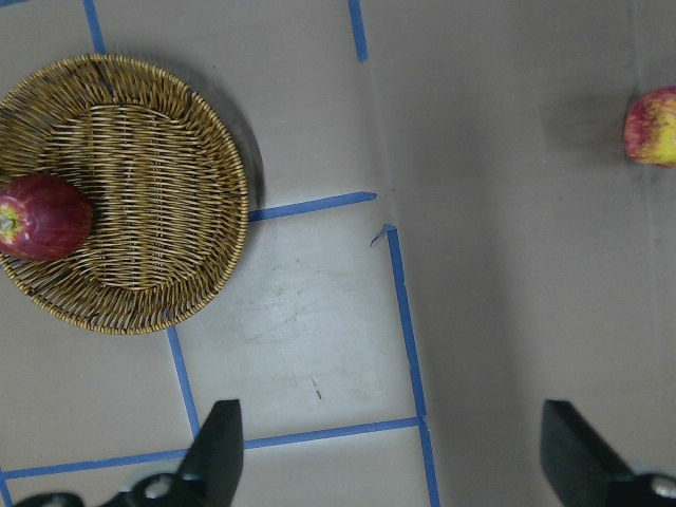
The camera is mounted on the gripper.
Question: Please report the distance between the lens and the surface at 340,230. In cm, please.
Answer: 46.8

Question: What's the depth of the surface at 132,262 in this frame? In cm, please.
Answer: 47.3

Question: distance from camera to the surface at 416,19? In cm, please.
Answer: 43.1

Question: If you measured from the camera, would the surface at 128,421 or the surface at 606,42 be closer?
Answer: surface at 606,42

Question: How far do you reckon the surface at 461,137 is from the surface at 132,262? In cm, please.
Answer: 33.0

Question: The surface at 340,230 and the surface at 416,19: distance? In cm, please.
Answer: 19.9

